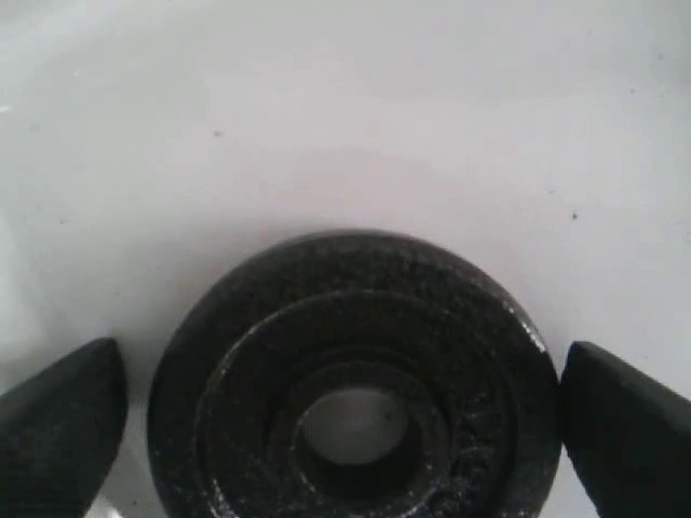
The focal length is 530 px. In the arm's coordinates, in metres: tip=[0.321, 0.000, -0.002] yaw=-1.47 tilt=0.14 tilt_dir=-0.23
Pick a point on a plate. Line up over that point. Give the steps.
Plate: pixel (356, 400)
Going straight down, the gripper lands at: (341, 377)
Offset right in the picture ≈ 0.003 m
Offset up in the picture ≈ -0.006 m
Picture right, in the arm's axes = (cos(yaw), sin(yaw)) = (cos(-1.47), sin(-1.47)) = (0.101, -0.995)
Picture up, in the arm's axes = (-sin(yaw), cos(yaw)) = (0.995, 0.101)
Move = offset right × picture right + offset up × picture up = 0.003 × (0.101, -0.995) + (-0.006) × (0.995, 0.101) = (-0.006, -0.004) m
New position = tip + move = (0.321, 0.000) + (-0.006, -0.004) = (0.315, -0.004) m
Length of the move = √((-0.006)² + (-0.004)²) = 0.007 m
Lined up before moving (within 0.02 m)? 0.007 < 0.02, so yes
